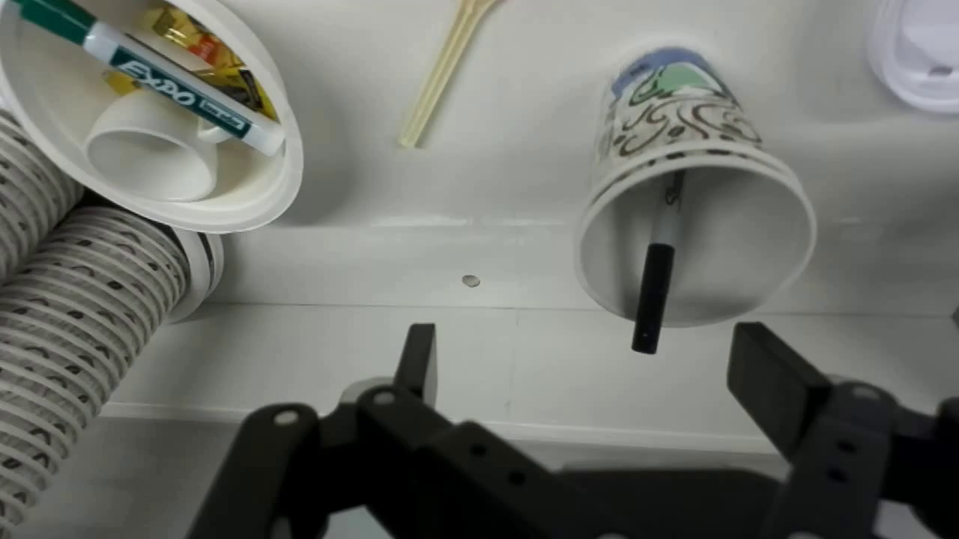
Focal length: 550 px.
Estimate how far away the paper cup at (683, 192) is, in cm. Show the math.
Real size ≈ 8.5 cm
Edge pixels: (577, 275), (758, 134)
Apparent size = √((758 - 577)² + (275 - 134)²) = 229 px
Depth = focal length · real size / apparent size = 550 · 8.5 / 229 = 20.4 cm
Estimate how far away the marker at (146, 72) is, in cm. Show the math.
Real size ≈ 1.8 cm
Edge pixels: (140, 84), (158, 52)
Apparent size = √((158 - 140)² + (84 - 52)²) = 37 px
Depth = focal length · real size / apparent size = 550 · 1.8 / 37 = 26.8 cm
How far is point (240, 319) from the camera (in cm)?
48.2
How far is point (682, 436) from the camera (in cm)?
36.3
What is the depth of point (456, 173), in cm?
35.6
